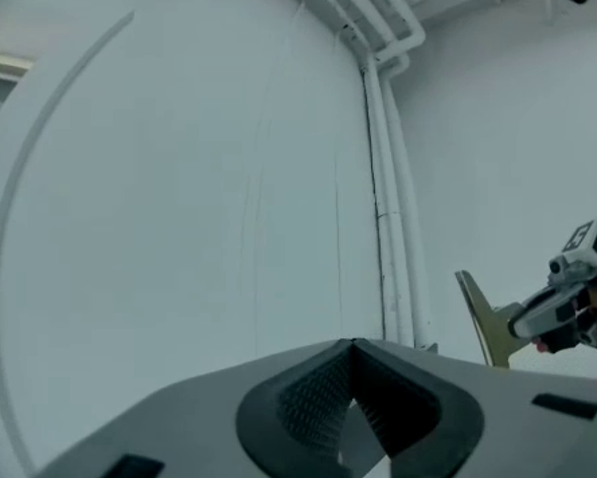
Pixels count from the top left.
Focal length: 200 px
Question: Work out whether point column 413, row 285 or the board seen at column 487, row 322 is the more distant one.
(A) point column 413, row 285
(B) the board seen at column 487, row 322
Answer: A

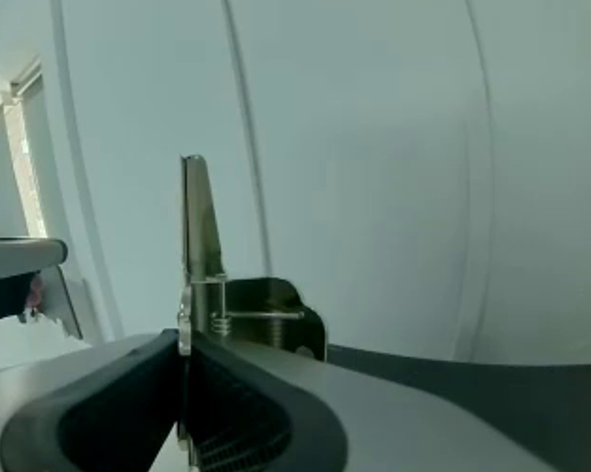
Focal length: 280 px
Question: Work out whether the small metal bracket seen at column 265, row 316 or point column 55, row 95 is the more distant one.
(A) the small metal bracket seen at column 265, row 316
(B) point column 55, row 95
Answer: B

